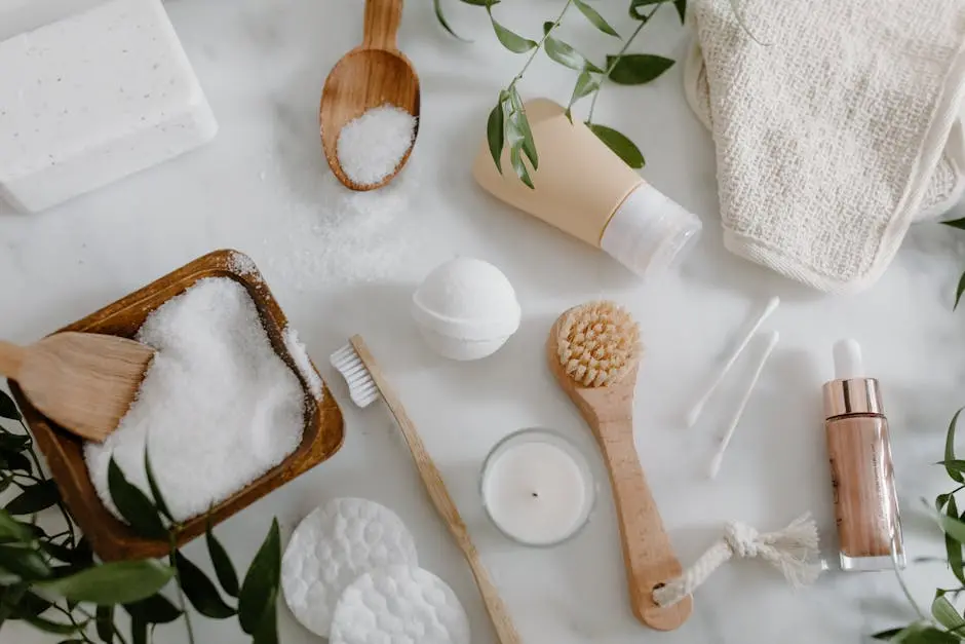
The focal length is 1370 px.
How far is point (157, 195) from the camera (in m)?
0.64
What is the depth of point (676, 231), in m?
0.62
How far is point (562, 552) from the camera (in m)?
0.62
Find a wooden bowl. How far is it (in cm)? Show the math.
Pixel: (127, 325)
Edges: (75, 519), (278, 306)
Size in the image = √((278 − 75)² + (519 − 306)²) = 294 px
Real size ≈ 11.9 cm
Depth = focal length × real size ÷ size in the image = 1370 × 11.9 ÷ 294 = 55.5 cm
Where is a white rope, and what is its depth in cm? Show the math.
Pixel: (751, 546)
Edges: (653, 592), (817, 538)
Size in the image = √((817 − 653)² + (592 − 538)²) = 173 px
Real size ≈ 7.7 cm
Depth = focal length × real size ÷ size in the image = 1370 × 7.7 ÷ 173 = 61.0 cm
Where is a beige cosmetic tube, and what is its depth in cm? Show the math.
Pixel: (590, 193)
Edges: (484, 140), (681, 249)
Size in the image = √((681 − 484)² + (249 − 140)²) = 225 px
Real size ≈ 10.3 cm
Depth = focal length × real size ÷ size in the image = 1370 × 10.3 ÷ 225 = 62.7 cm
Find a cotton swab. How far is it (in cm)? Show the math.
Pixel: (742, 405)
Edges: (709, 477), (776, 332)
Size in the image = √((776 − 709)² + (477 − 332)²) = 160 px
Real size ≈ 7.3 cm
Depth = focal length × real size ÷ size in the image = 1370 × 7.3 ÷ 160 = 62.5 cm
